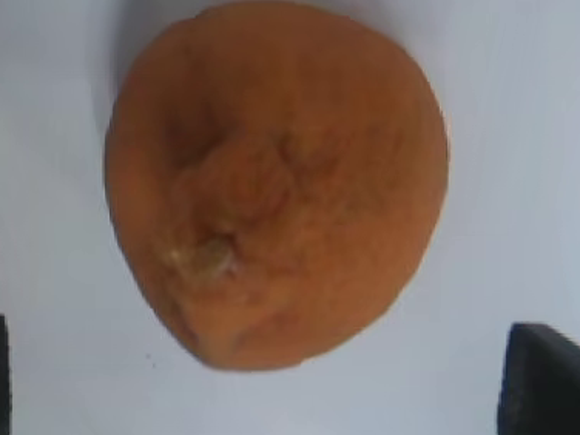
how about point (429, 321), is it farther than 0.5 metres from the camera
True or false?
False.
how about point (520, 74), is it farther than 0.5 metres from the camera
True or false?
False.
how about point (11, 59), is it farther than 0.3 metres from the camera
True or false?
False.
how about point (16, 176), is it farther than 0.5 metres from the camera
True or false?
False.
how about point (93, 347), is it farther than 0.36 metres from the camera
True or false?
False.
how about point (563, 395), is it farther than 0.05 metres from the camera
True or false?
True.
